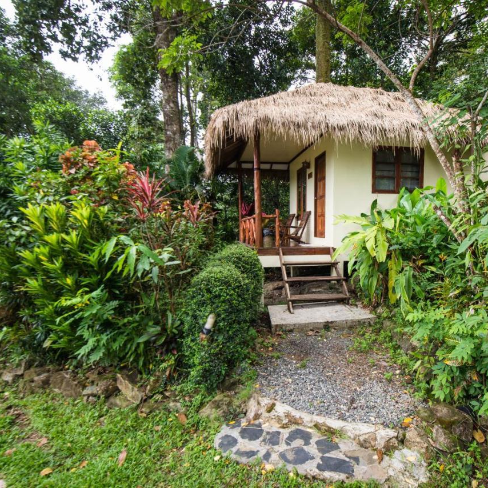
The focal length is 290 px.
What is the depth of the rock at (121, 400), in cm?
268.6
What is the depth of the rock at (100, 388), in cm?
277.1
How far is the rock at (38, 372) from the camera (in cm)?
305.1
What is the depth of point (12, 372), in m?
3.137
